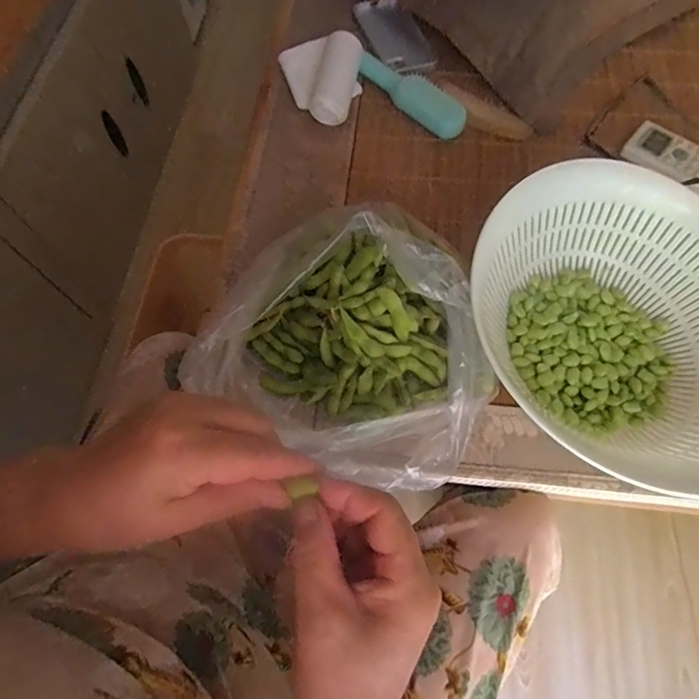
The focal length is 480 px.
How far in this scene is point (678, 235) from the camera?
434mm

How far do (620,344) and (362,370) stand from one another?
0.242 meters

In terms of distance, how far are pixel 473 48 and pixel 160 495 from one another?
0.658 metres

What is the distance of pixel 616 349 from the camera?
0.438m

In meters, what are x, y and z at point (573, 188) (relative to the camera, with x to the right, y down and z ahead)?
(0.204, -0.147, 0.435)

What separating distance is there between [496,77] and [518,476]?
0.501 m

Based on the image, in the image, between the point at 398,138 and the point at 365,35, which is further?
the point at 365,35

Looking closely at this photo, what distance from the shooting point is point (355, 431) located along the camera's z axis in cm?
39.3

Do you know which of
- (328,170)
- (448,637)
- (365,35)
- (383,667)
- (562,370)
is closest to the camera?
(383,667)

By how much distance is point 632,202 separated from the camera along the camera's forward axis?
1.447ft

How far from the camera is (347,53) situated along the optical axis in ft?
1.927

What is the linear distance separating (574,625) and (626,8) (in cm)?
92.6

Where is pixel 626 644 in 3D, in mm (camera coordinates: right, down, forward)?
(443, 473, 763)

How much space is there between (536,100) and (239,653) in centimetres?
66.0

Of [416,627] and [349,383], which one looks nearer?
[416,627]

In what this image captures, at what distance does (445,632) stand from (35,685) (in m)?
0.282

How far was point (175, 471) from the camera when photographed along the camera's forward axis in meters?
0.220

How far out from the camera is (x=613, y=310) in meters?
0.455

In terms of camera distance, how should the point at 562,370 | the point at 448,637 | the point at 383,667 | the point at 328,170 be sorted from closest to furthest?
the point at 383,667 < the point at 448,637 < the point at 562,370 < the point at 328,170

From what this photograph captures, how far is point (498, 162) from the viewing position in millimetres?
557

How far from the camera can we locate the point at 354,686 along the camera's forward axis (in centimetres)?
21.1

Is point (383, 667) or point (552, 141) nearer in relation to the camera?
point (383, 667)

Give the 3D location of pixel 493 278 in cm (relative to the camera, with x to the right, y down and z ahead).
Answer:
(12.8, -6.3, 42.5)
